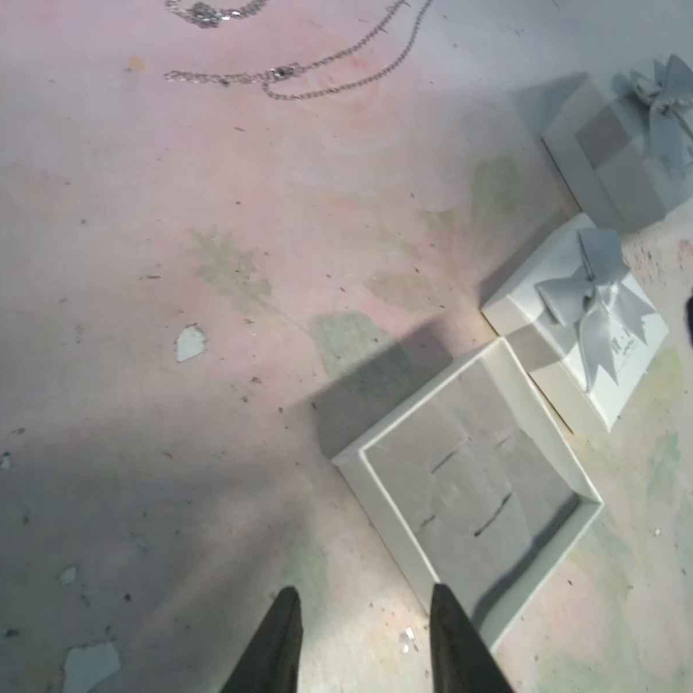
The forward distance from the fingertips along the approach axis to the grey felt insert located at 482,496 is 5.3 centimeters.
With respect to the gripper tips, the lateral displacement of the grey felt insert located at 482,496 is 4.6 centimeters right.
